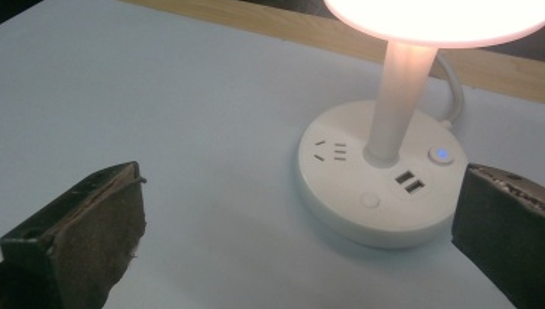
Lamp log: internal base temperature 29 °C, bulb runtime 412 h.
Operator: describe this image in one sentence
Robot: A lit white lamp with power sockets and USB ports in its round base stands on a pale tabletop, with two dark, worn gripper fingers at the lower left and right.
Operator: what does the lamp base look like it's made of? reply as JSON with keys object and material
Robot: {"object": "lamp base", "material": "plastic"}
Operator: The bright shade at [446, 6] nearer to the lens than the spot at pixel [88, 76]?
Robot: yep
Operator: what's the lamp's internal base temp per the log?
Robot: The lamp's internal base temperature is logged as 29 °C.
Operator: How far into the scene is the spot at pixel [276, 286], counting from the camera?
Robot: ~201 mm
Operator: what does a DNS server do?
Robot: A DNS server translates domain names into IP addresses so computers can find each other on a network.
